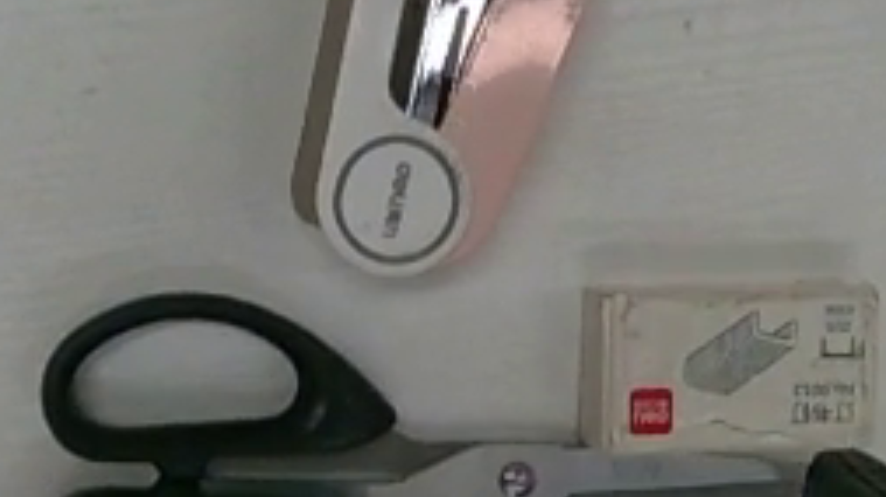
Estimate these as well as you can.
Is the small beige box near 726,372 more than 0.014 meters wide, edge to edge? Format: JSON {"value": true}
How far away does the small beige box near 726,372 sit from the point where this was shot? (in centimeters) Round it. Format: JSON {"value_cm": 25}
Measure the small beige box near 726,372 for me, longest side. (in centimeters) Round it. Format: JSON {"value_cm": 6}
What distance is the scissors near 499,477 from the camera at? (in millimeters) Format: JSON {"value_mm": 256}
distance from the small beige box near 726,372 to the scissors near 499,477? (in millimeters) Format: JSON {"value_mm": 46}
